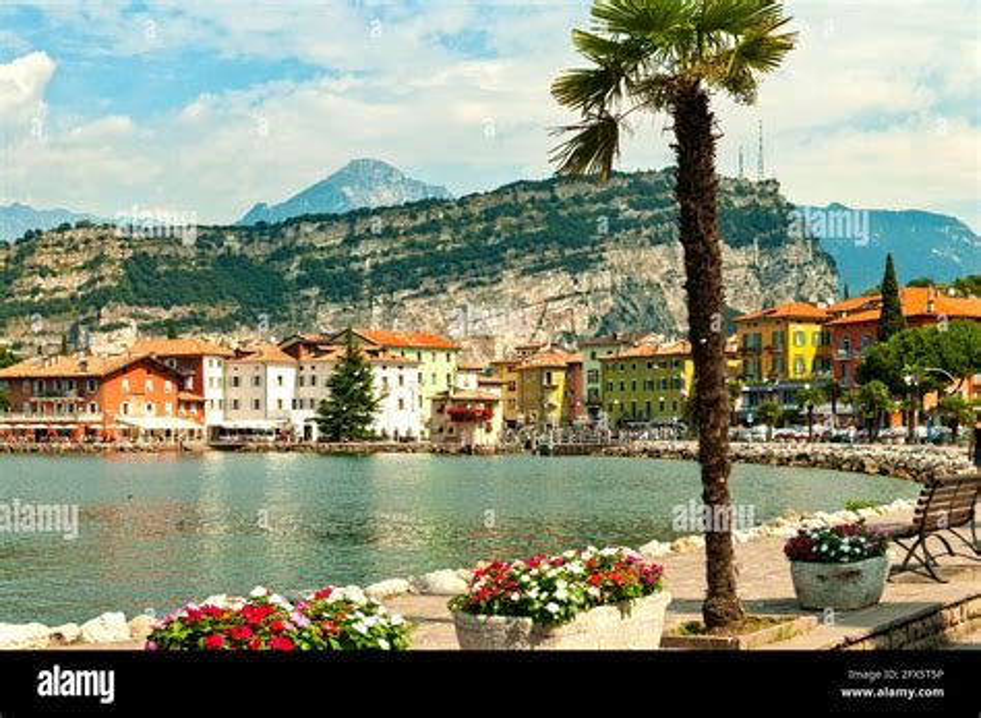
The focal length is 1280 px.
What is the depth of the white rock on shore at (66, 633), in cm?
1367.2
